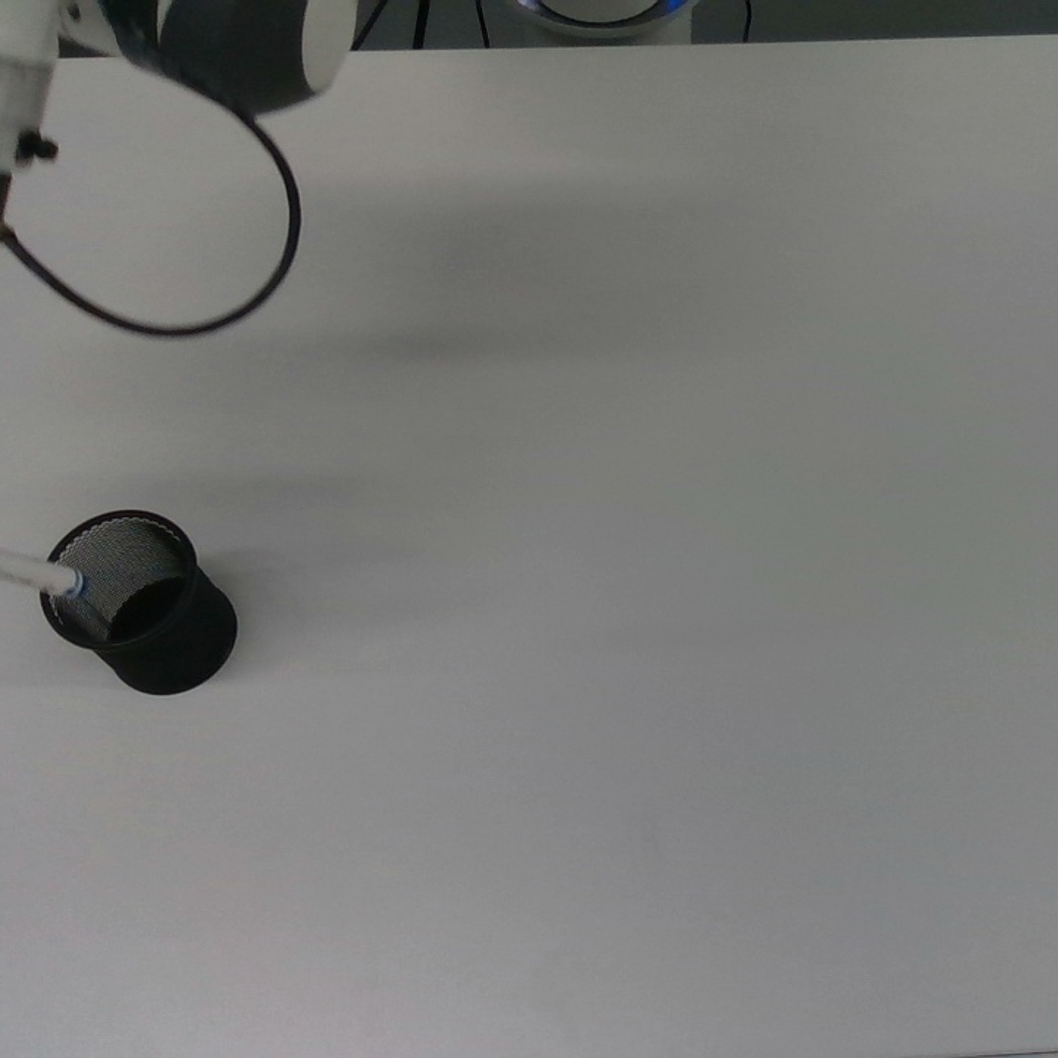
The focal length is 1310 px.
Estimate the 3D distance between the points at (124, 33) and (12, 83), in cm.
7.7
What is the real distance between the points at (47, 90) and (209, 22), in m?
0.07
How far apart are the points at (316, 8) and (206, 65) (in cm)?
5.5
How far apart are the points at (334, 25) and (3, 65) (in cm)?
14.0
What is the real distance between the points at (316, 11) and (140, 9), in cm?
7.5
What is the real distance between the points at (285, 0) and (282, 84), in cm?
4.0
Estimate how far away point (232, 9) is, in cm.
56.2
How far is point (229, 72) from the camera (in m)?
0.58
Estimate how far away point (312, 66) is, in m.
0.60
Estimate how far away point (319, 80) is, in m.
0.61
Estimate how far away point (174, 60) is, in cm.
58.9
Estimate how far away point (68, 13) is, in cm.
58.4
